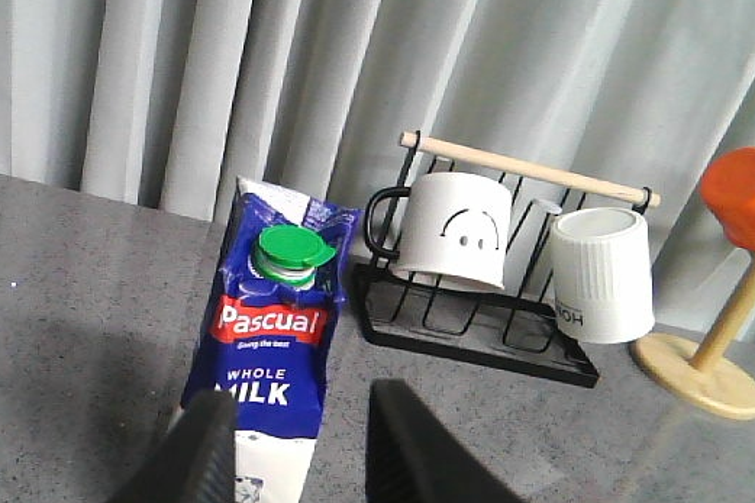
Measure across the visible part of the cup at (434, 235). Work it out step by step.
True size ~ 8.4 cm
Edge pixels: (430, 272), (441, 173)
Size in the image = sqrt((441 - 430)**2 + (272 - 173)**2) = 100 px
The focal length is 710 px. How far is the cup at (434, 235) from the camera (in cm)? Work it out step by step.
Depth = focal length * true size / size in the image = 710 * 8.4 / 100 = 59.6 cm
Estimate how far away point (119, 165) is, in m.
0.74
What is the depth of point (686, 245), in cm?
82.5
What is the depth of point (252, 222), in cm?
33.0
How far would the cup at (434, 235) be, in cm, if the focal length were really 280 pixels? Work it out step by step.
Depth = focal length * true size / size in the image = 280 * 8.4 / 100 = 23.5 cm
